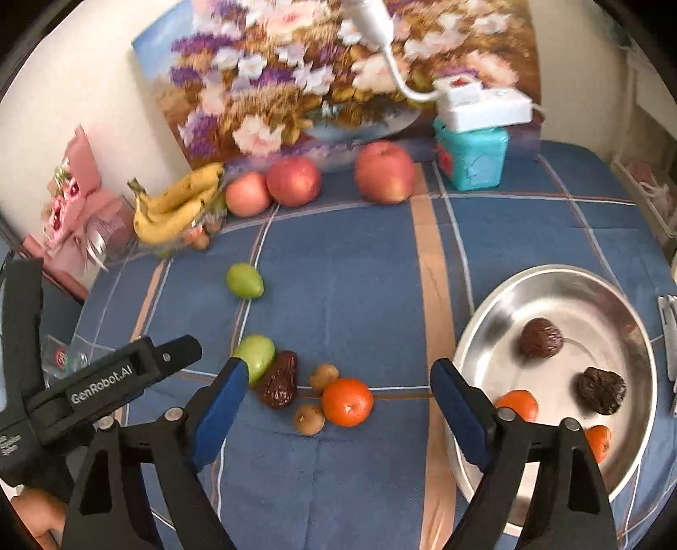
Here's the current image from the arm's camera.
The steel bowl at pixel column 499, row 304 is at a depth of 0.18 metres.
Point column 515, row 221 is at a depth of 0.24 metres.
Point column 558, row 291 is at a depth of 0.18 metres.
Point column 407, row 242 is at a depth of 0.27 metres.
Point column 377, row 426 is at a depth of 0.19 metres.
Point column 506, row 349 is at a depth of 0.19 metres.
